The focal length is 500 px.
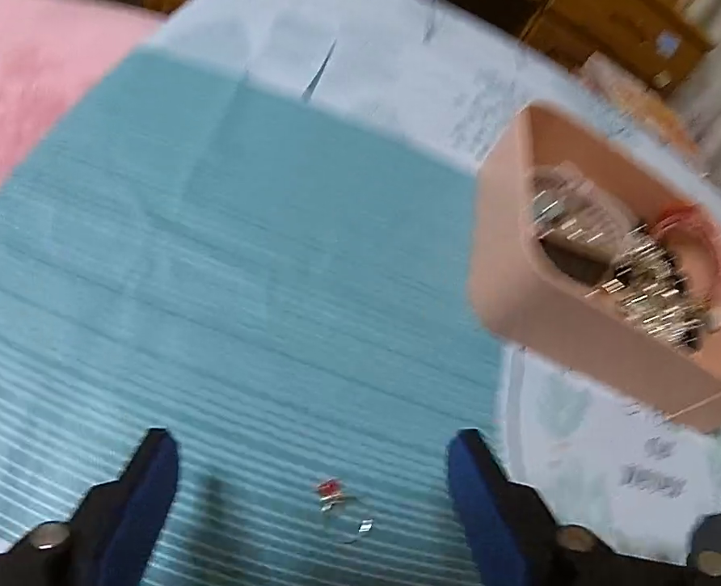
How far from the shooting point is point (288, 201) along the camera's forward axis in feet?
0.67

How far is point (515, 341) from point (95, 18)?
20.02 inches

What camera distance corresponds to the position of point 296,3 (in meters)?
0.29

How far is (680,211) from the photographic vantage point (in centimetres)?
27.0

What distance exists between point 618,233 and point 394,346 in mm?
135

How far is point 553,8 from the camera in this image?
2.682 ft

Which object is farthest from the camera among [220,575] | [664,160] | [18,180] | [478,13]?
[478,13]

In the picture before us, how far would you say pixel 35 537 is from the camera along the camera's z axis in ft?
0.21

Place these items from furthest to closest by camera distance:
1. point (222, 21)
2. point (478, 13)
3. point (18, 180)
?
1. point (478, 13)
2. point (222, 21)
3. point (18, 180)

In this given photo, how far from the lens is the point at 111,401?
14.1 centimetres

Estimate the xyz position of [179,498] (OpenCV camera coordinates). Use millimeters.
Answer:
(-54, 62, 134)

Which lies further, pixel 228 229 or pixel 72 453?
pixel 228 229

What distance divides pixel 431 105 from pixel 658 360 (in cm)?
18.7

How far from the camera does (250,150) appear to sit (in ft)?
0.69

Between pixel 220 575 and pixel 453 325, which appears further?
pixel 453 325

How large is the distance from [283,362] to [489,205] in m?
0.12

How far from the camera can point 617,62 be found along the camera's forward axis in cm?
86.2

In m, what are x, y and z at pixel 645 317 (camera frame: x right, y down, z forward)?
(0.150, 0.011, 0.230)

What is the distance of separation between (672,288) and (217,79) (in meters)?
0.28

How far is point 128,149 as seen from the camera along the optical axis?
7.50 inches

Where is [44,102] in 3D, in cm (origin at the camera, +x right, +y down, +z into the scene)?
(-25.9, -16.5, 33.2)

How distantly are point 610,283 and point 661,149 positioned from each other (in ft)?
0.85

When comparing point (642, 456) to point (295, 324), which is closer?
point (295, 324)
